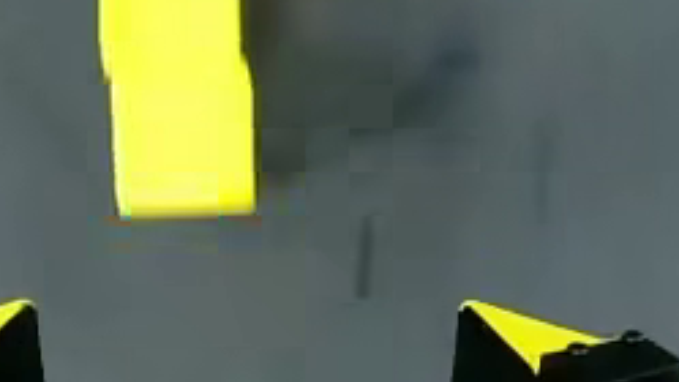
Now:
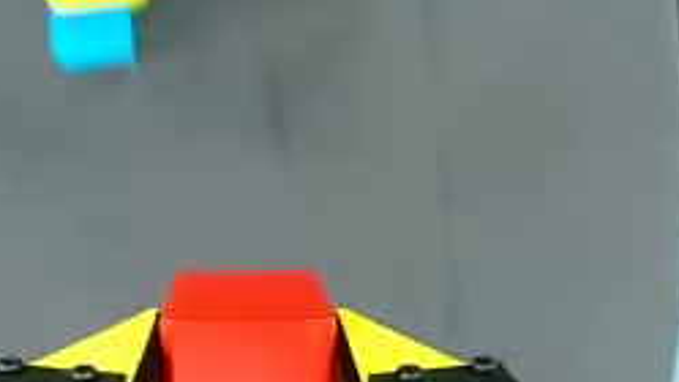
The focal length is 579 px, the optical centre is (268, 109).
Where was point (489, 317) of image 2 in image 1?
out of view
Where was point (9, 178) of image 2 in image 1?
[71, 309]
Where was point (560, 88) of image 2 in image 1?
[655, 237]
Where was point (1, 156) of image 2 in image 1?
[64, 285]
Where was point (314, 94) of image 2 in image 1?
[412, 246]
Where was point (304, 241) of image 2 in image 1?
out of view
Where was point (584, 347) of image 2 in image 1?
out of view
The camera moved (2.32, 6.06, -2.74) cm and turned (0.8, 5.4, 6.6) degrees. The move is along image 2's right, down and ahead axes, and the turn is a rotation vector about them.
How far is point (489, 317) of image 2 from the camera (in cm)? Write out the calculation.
Same point in image 1: out of view, so can't triangulate
Depth by eye ≈ 27.7 cm
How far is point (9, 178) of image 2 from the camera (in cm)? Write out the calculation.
Same point in image 1: (71, 309)
Lens distortion: too large to triangulate
Depth by eye ≈ 22.4 cm
